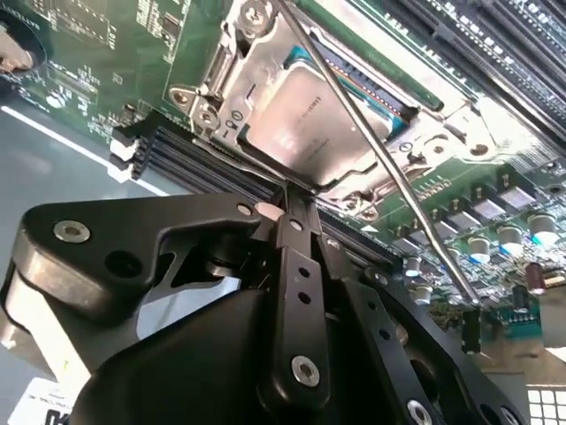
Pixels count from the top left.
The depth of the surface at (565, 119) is 3.8 inches.
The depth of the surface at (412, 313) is 4.2 inches.
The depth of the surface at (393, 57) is 3.8 inches.
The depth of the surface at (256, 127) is 5.0 inches.
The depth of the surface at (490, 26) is 3.3 inches.
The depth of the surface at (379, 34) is 3.7 inches.
